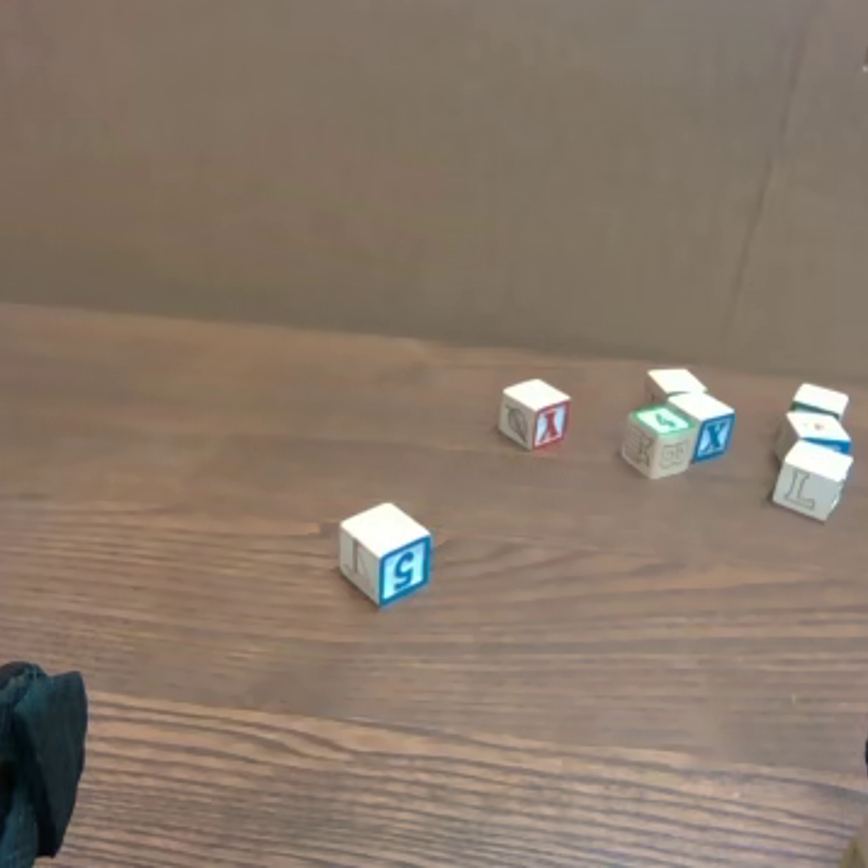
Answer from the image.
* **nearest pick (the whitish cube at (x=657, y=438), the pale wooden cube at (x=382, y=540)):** The pale wooden cube.
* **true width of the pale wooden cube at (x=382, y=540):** 5cm.
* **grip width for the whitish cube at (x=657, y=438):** 4cm.
